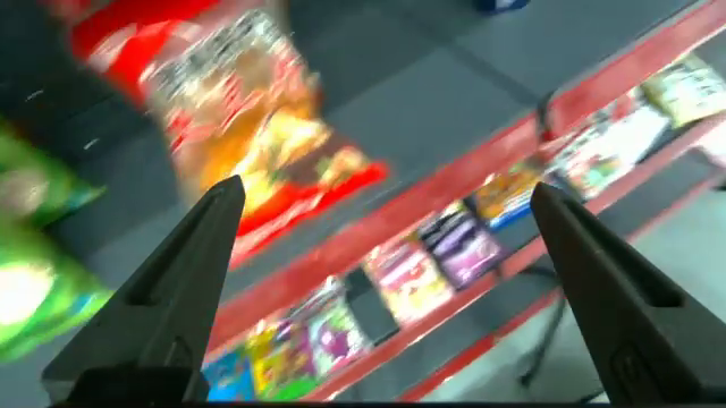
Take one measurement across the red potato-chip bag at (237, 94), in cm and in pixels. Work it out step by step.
True size ≈ 14.0 cm
Edges: (170, 145), (296, 52)
Size in the image = √((296 − 170)² + (145 − 52)²) = 157 px
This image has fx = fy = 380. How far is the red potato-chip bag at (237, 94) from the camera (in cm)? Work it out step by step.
Depth = focal length × true size ÷ size in the image = 380 × 14.0 ÷ 157 = 33.9 cm
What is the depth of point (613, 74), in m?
0.37
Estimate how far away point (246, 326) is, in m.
0.33
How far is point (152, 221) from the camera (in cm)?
39.0
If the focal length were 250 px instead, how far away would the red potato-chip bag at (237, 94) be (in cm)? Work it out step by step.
Depth = focal length × true size ÷ size in the image = 250 × 14.0 ÷ 157 = 22.3 cm
